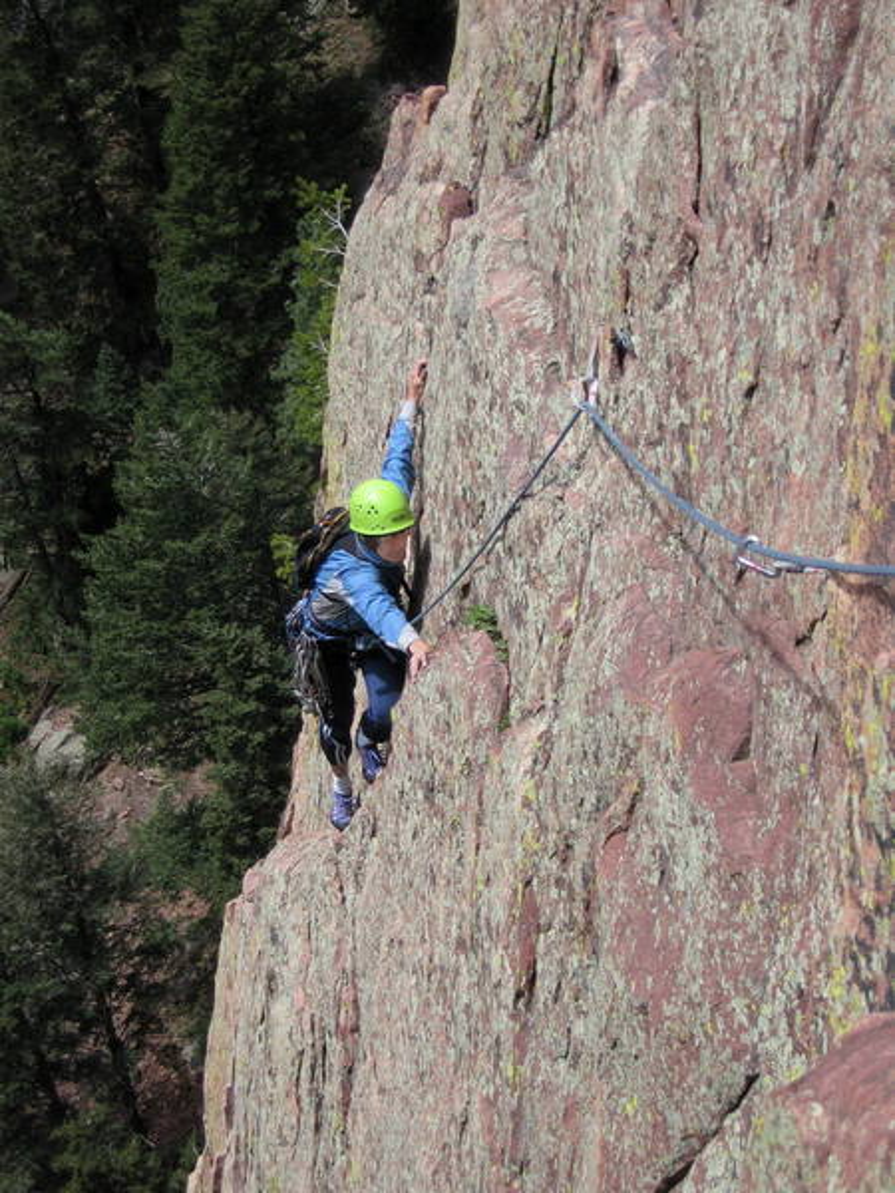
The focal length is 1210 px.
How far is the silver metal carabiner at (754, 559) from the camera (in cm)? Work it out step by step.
Edges: (735, 565), (777, 565)
Real span ~ 16.9 cm
Span in pixels = 777 - 735 = 42 px
Depth = focal length * real span / span in pixels = 1210 * 16.9 / 42 = 486.9 cm
